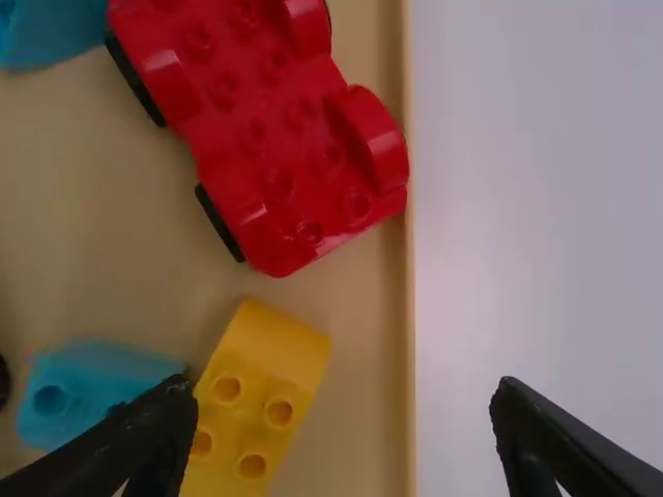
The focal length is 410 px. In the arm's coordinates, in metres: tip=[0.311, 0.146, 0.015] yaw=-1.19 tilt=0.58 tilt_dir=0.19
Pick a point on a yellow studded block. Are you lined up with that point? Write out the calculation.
Yellow studded block: pixel (254, 404)
Going straight down, the gripper lands at: (330, 376)
Offset right in the picture ~ -0.023 m
Offset up in the picture ~ -0.006 m
Picture right, in the arm's axes = (cos(yaw), sin(yaw)) = (cos(-1.19), sin(-1.19)) = (0.372, -0.928)
Picture up, in the arm's axes = (-sin(yaw), cos(yaw)) = (0.928, 0.372)
Move = offset right * picture right + offset up * picture up = -0.023 * (0.372, -0.928) + (-0.006) * (0.928, 0.372) = (-0.014, 0.019) m
Goal = tip + move = (0.311, 0.146) + (-0.014, 0.019) = (0.297, 0.165) m
Distance to move = sqrt((-0.014)**2 + 0.019**2) = 0.024 m
Lined up (within 0.02 m)? 0.024 >= 0.02, so no
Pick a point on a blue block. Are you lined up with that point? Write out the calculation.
Blue block: pixel (88, 391)
Going straight down, the gripper lands at: (330, 376)
Offset right in the picture ~ -0.065 m
Offset up in the picture ~ -0.001 m
Picture right, in the arm's axes = (cos(yaw), sin(yaw)) = (cos(-1.19), sin(-1.19)) = (0.372, -0.928)
Picture up, in the arm's axes = (-sin(yaw), cos(yaw)) = (0.928, 0.372)
Move = offset right * picture right + offset up * picture up = -0.065 * (0.372, -0.928) + (-0.001) * (0.928, 0.372) = (-0.025, 0.060) m
Goal = tip + move = (0.311, 0.146) + (-0.025, 0.060) = (0.286, 0.206) m
Distance to move = sqrt((-0.025)**2 + 0.060**2) = 0.065 m
Lined up (within 0.02 m)? 0.065 >= 0.02, so no
